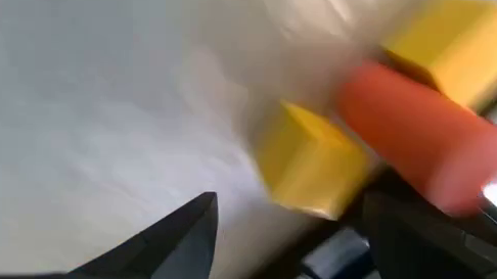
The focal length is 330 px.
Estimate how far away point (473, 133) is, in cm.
9.9
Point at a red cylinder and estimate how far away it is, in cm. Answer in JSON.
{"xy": [422, 136], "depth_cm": 10.8}
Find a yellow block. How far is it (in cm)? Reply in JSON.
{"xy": [310, 163], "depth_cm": 12.3}
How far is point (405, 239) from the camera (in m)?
0.08
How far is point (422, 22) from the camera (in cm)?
12.7
